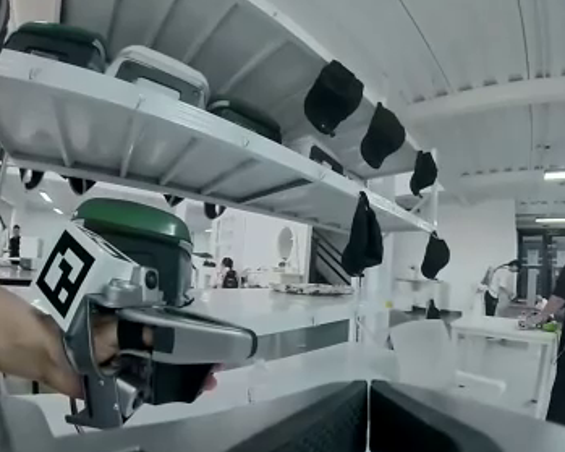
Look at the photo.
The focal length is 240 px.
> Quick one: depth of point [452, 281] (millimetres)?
~4134 mm
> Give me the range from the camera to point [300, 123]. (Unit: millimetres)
~1250 mm
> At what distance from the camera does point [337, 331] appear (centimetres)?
~343.1 cm
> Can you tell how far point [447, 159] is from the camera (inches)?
~121.7 in
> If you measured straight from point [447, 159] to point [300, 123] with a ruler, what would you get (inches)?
~118.7 in
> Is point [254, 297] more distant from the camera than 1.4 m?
no
